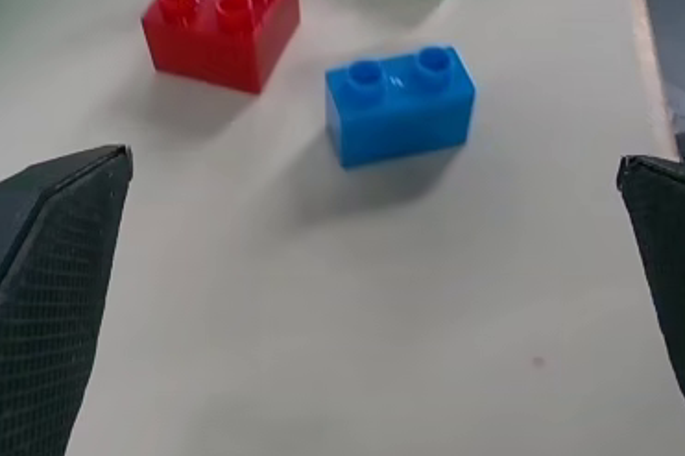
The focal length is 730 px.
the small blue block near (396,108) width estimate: 2.4 cm.
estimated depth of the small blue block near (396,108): 16.6 cm.
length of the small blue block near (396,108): 3.4 cm.
